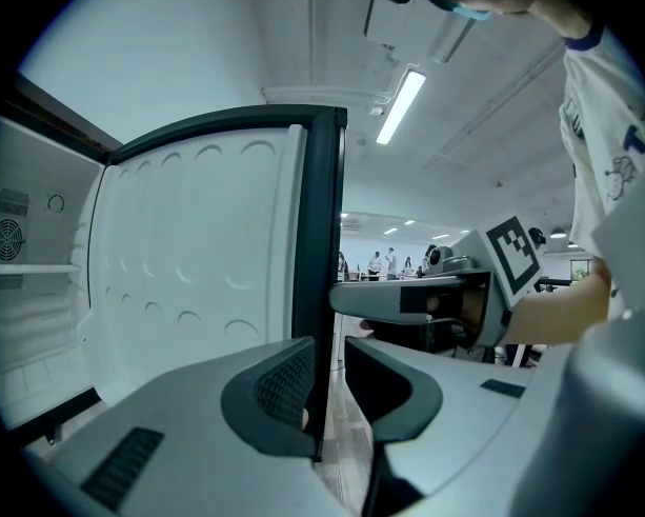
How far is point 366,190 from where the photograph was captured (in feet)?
9.88

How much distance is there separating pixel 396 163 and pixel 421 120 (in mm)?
1166

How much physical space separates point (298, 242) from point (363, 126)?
104.09 inches

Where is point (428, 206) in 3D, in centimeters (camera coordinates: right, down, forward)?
(241.3, -117.8, 310.9)

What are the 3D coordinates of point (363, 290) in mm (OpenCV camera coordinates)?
(30, 23, 114)

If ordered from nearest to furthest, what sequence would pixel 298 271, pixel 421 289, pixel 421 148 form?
pixel 421 289, pixel 298 271, pixel 421 148

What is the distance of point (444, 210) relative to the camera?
3108mm

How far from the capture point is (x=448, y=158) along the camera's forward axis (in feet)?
7.58

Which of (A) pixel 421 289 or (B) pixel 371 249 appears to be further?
(B) pixel 371 249

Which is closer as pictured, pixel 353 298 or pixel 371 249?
pixel 353 298

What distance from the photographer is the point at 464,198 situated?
2.93 m

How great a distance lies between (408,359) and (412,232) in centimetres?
476.9

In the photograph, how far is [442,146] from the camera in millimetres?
2079

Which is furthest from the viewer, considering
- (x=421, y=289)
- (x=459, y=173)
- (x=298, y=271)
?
(x=459, y=173)

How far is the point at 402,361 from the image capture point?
67 millimetres

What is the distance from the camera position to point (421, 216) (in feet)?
10.42

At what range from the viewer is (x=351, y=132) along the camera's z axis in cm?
202.5

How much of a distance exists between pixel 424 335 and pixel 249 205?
0.645 feet

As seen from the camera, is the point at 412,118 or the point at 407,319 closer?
the point at 407,319

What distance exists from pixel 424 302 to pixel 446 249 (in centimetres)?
7.8

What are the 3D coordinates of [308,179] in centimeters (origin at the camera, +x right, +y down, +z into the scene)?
(-1.2, -6.5, 12.3)

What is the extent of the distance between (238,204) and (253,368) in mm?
126

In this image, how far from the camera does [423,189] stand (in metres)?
2.99
